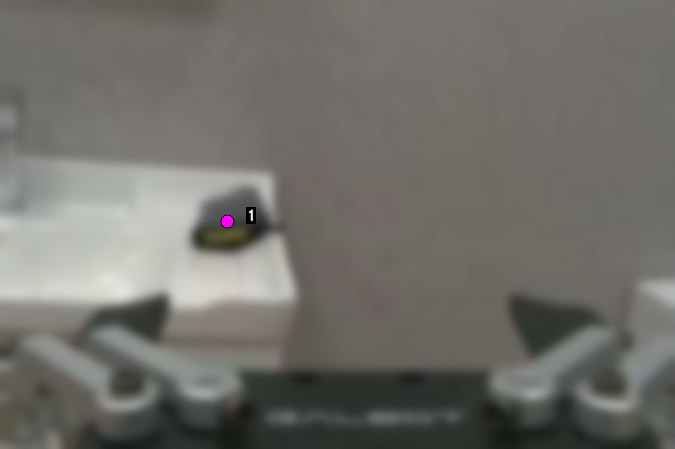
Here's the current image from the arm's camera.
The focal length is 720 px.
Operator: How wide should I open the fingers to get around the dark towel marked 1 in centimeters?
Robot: 10.5 centimetres
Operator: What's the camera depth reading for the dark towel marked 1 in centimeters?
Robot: 93.9 centimetres
